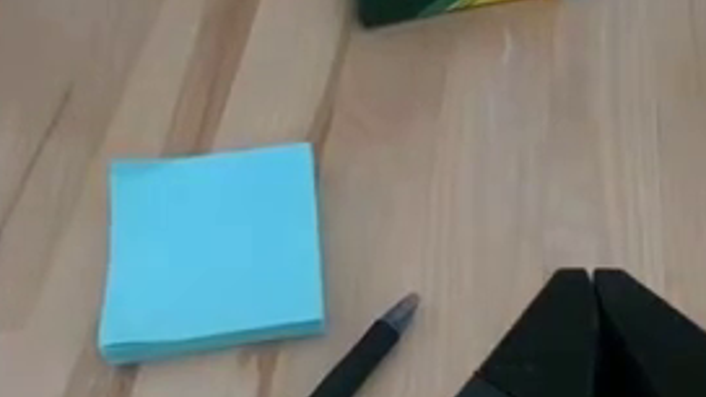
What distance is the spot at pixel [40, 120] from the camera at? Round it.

Around 0.39 metres.

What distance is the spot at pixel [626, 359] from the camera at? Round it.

Around 0.08 metres.

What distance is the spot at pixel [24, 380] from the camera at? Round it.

Around 0.32 metres.

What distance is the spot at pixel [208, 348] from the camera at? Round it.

Around 0.32 metres.

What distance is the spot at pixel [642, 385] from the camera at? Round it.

Around 0.07 metres.

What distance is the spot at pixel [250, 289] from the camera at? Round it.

Around 0.32 metres.

